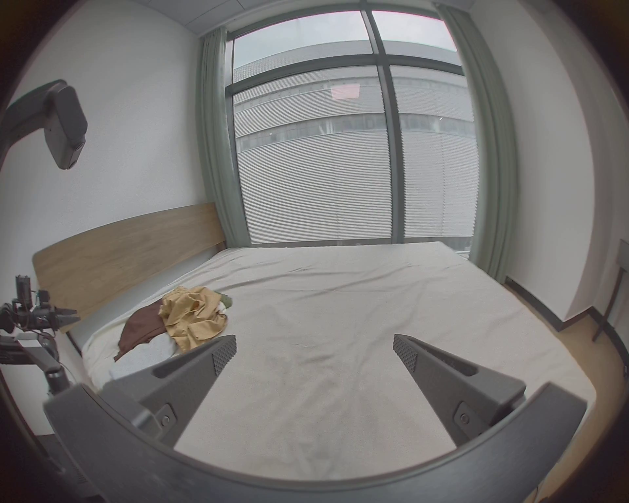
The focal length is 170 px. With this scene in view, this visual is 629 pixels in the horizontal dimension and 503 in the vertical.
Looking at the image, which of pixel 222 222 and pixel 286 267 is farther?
pixel 222 222

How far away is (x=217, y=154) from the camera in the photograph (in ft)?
4.038

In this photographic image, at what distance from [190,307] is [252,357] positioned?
326mm

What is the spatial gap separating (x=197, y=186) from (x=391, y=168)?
1696 mm

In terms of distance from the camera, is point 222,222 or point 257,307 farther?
point 222,222

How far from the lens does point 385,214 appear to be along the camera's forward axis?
4.459 ft

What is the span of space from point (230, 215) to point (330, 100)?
1333 millimetres

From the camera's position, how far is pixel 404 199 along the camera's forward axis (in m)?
1.183

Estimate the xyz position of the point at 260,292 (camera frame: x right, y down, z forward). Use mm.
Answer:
(-255, 191, 781)

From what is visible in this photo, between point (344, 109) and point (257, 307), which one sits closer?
point (257, 307)

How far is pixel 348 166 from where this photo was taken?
129.0 cm

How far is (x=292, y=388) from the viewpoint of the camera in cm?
33.9

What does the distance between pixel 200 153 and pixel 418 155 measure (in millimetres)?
1893

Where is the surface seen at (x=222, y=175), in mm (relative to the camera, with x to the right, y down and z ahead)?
(-799, -672, 1295)

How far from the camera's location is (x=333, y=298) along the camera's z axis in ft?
2.241

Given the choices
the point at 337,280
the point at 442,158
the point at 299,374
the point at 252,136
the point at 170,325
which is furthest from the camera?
the point at 252,136

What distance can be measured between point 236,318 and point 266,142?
4.734ft

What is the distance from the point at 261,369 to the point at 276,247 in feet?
4.130

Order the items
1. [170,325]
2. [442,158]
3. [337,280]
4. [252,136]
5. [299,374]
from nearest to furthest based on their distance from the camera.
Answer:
[299,374]
[170,325]
[337,280]
[442,158]
[252,136]

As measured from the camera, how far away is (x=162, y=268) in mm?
909

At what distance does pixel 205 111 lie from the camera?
1.093 metres

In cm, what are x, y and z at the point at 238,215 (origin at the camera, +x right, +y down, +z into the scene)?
(-68.7, -33.5, 144.9)

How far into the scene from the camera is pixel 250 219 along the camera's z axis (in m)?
1.562
